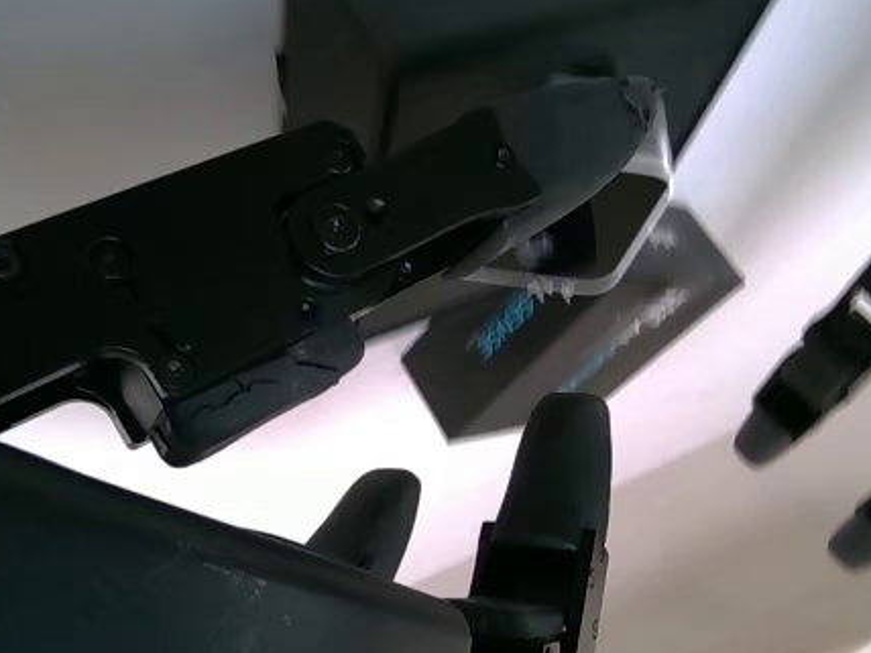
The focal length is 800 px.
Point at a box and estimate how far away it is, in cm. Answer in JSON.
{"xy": [505, 350], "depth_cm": 26.6}
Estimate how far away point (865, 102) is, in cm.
29.8
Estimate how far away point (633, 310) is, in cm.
26.0
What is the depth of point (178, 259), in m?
0.082
